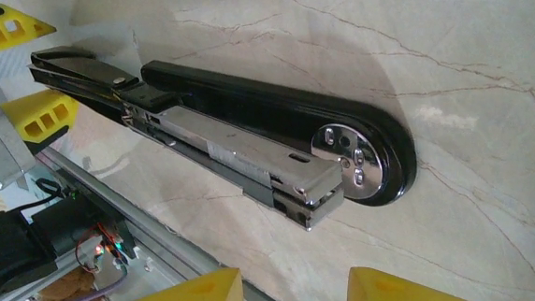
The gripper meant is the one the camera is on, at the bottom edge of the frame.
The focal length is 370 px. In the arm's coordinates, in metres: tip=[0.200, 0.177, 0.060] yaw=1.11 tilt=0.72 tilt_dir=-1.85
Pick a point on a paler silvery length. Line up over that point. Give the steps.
Paler silvery length: pixel (222, 148)
Going straight down, the gripper lands at: (381, 197)
Error right in the picture: about -0.052 m
Error up in the picture: about 0.010 m
Picture right, in the arm's axes = (cos(yaw), sin(yaw)) = (cos(1.11), sin(1.11)) = (0.445, 0.896)
Picture up, in the arm's axes = (-sin(yaw), cos(yaw)) = (-0.896, 0.445)
Move = error right * picture right + error up * picture up = -0.052 * (0.445, 0.896) + 0.010 * (-0.896, 0.445) = (-0.032, -0.042) m
Target = tip + move = (0.200, 0.177) + (-0.032, -0.042) = (0.168, 0.135) m
Length of the move = sqrt((-0.032)^2 + (-0.042)^2) = 0.053 m
Lined up already (within 0.02 m)? 0.053 >= 0.02, so no
